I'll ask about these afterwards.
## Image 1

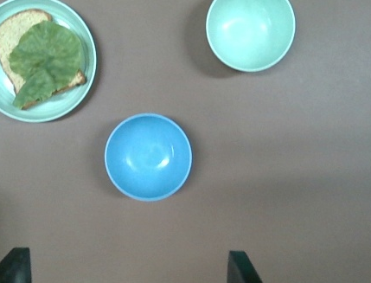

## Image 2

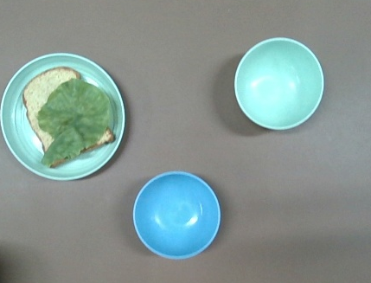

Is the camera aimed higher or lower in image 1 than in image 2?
lower
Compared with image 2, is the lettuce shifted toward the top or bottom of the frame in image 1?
top
